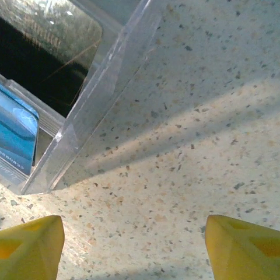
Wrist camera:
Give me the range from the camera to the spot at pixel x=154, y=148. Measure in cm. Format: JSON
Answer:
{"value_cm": 12.7}
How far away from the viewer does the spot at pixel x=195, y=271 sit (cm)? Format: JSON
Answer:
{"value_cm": 13.5}
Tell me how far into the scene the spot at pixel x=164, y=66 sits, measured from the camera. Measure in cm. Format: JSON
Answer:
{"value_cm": 12.3}
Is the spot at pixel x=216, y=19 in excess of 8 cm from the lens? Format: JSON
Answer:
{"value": true}
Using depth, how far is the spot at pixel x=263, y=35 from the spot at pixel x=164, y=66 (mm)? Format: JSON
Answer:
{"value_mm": 55}
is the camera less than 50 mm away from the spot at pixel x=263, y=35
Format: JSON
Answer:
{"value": false}
